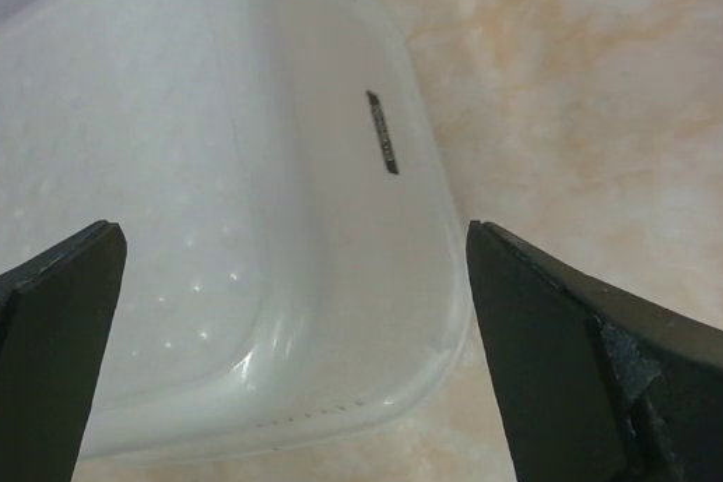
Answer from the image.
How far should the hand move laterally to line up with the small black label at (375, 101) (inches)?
1.7 inches right.

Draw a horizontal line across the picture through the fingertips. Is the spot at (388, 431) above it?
No.

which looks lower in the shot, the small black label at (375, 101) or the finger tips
The finger tips.

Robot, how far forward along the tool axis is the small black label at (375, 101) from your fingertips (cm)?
14.8 centimetres.

